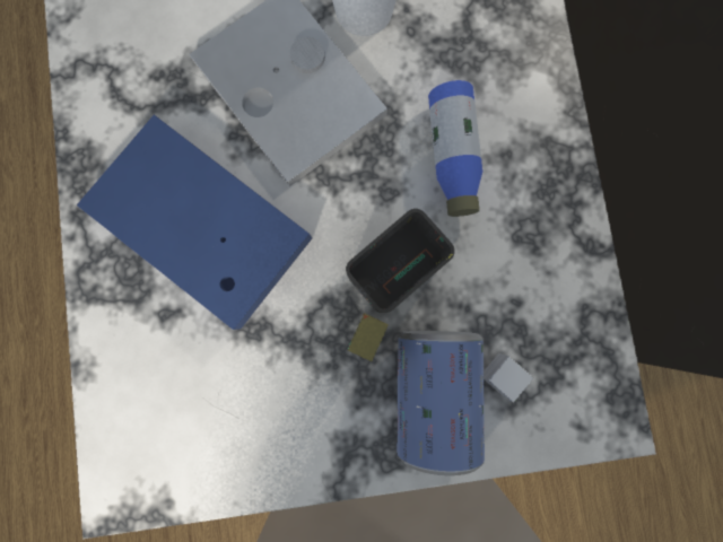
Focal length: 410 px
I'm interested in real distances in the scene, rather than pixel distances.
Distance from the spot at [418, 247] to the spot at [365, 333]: 12.2 cm
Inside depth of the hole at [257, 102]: 0.9 cm
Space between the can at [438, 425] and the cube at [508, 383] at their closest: 1.0 cm
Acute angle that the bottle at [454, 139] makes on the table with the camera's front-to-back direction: 5 degrees
